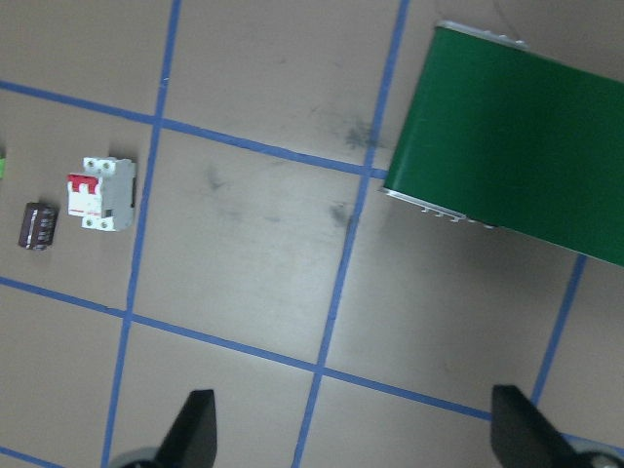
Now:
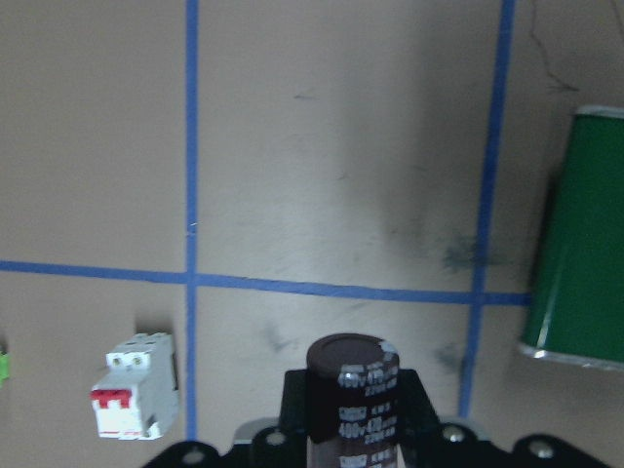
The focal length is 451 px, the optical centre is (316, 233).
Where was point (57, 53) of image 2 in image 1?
out of view
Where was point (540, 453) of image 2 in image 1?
on the gripper
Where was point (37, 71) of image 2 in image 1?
out of view
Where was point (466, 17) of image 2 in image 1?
out of view
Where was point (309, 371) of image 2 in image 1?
on the gripper
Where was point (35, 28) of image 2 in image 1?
out of view
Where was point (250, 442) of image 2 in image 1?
on the gripper
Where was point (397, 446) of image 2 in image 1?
on the gripper
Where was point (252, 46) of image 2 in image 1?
out of view
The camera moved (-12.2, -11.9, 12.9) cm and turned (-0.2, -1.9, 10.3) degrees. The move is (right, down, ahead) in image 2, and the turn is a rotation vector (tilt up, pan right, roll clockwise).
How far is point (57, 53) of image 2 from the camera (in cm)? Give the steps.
Match in image 1: out of view, so can't triangulate
Estimated depth ≈ 37.5 cm
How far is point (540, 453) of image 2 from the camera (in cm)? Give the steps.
Match in image 1: it moves with the camera, so can't triangulate
Estimated depth ≈ 10.2 cm
